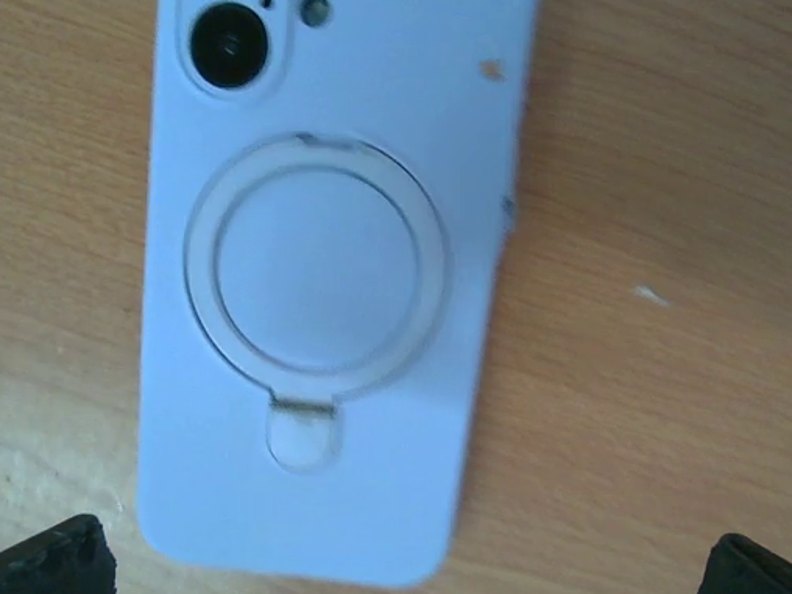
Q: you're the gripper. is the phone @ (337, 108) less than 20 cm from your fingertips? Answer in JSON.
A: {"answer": true}
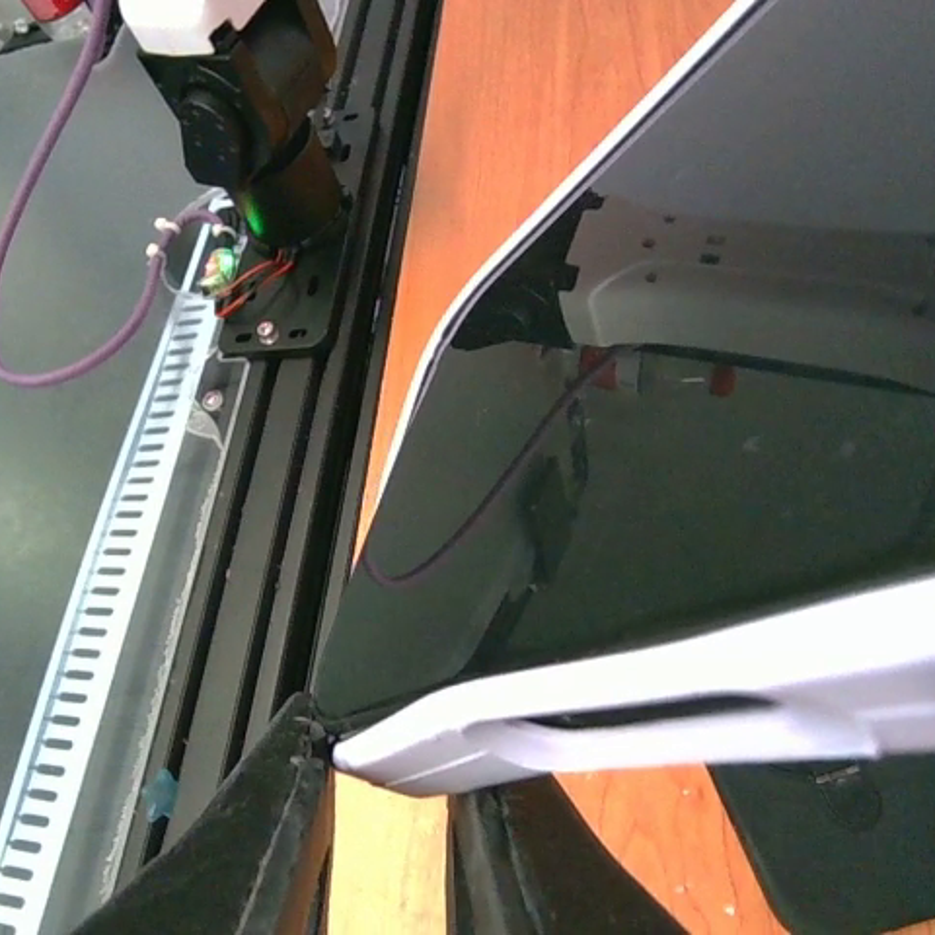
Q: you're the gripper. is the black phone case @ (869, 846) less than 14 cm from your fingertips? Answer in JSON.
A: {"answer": false}
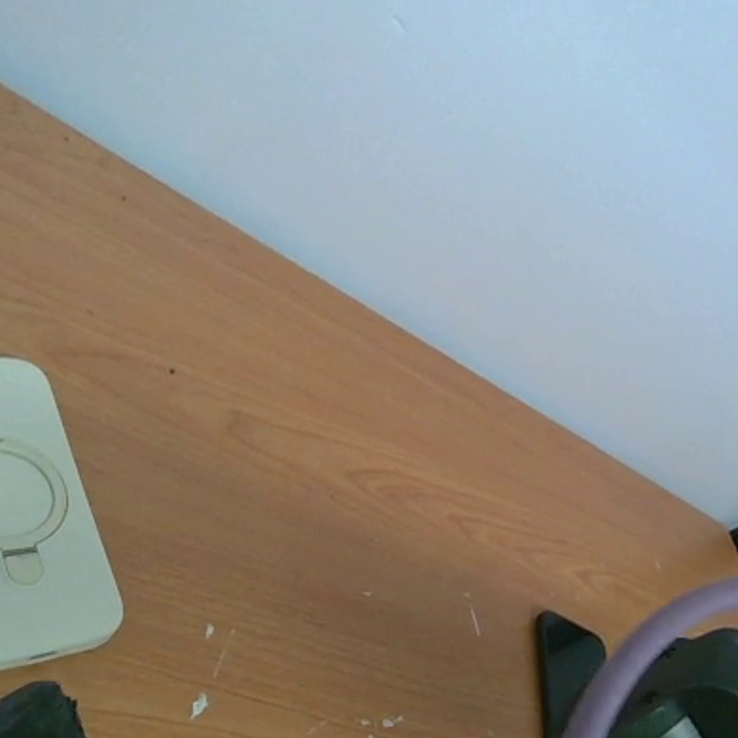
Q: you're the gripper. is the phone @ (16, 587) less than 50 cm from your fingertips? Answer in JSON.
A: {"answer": true}
